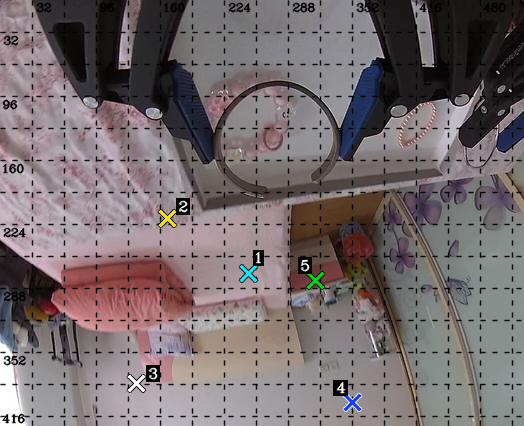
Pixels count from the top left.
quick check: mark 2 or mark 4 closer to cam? mark 2
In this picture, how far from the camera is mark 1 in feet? 4.0
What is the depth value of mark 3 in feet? 5.2
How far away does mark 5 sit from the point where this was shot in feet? 5.7
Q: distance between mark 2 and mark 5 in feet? 5.4
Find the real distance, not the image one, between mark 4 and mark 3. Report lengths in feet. 6.7
